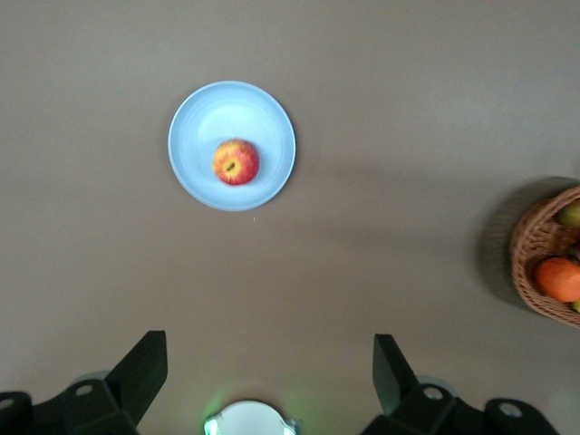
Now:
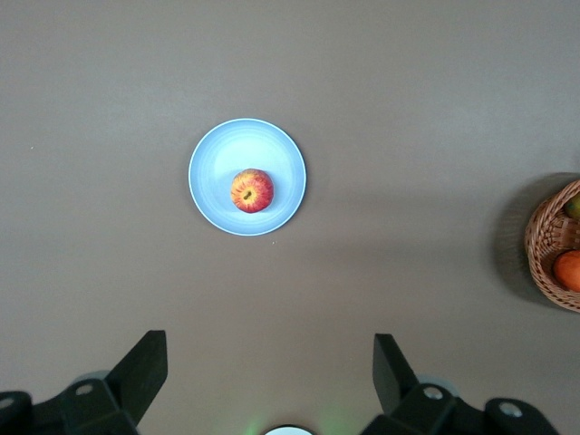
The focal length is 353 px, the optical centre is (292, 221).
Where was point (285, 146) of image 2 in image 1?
[276, 117]
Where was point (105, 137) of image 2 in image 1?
[78, 85]
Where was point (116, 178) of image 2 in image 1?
[88, 133]
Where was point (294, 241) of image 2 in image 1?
[277, 219]
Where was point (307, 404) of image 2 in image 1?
[274, 382]
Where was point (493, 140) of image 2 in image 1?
[495, 135]
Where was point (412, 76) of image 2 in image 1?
[421, 55]
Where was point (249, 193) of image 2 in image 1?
[233, 165]
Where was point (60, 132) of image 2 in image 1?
[25, 73]
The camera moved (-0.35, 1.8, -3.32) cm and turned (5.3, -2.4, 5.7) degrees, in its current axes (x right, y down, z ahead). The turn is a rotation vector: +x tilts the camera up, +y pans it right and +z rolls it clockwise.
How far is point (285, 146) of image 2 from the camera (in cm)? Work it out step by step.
Same point in image 1: (276, 117)
Lens distortion: small
Corrected for the turn = (276, 117) rotated by (-5.3, 2.4, -5.7) degrees = (283, 153)
Shift in y = 153 - 146 = 7 px, too small to triangulate
Depth by eye: about 59.5 cm
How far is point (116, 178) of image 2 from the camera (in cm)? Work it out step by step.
Same point in image 1: (88, 133)
Lens distortion: small
Corrected for the turn = (88, 133) rotated by (-5.3, 2.4, -5.7) degrees = (104, 188)
Shift in x = 104 - 116 = -12 px
Pixels from centre = 104 - 292 = -188 px
Depth = (focal length * move right - pixels from centre * move ahead) / shift = (353 * (-0.35) - (-188) * (-3.32)) / (-12) = (-123.55 - 624.16) / (-12) = -747.71 / (-12) = 62.3 cm
